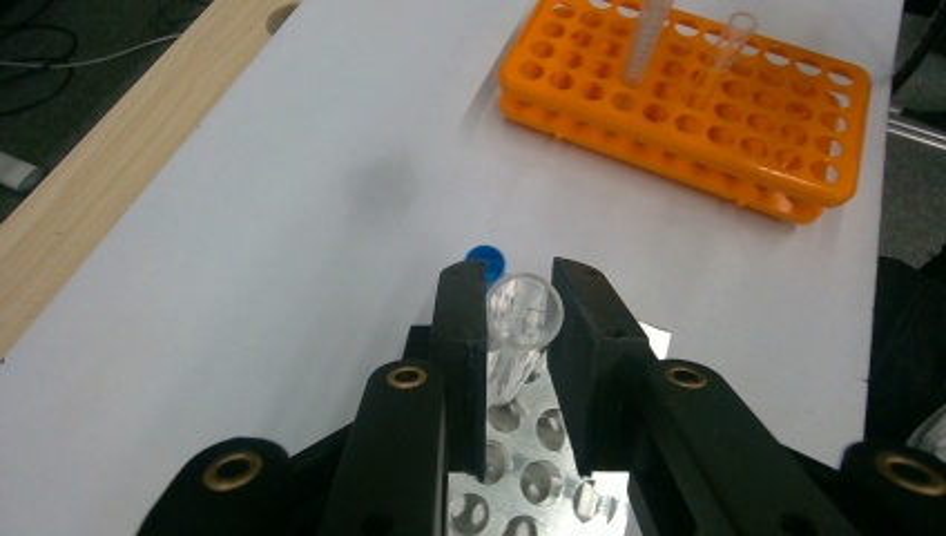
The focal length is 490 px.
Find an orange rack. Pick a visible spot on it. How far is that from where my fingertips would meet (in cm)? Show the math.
Where the fingertips would meet: at (514, 300), depth ≈ 11.4 cm
Orange rack: at (759, 148), depth ≈ 32.0 cm
Forward = object depth - fingertip depth = 32.0 - 11.4 = 20.6 cm
Right of the fingertips ≈ 18.1 cm
Down from the fingertips ≈ -8.7 cm
Total distance = √(forward² + right² + down²) = √(20.6² + 18.1² + (-8.7)²) = 28.8 cm
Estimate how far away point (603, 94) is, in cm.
33.3
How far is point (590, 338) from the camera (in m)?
0.08
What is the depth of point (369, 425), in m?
0.06
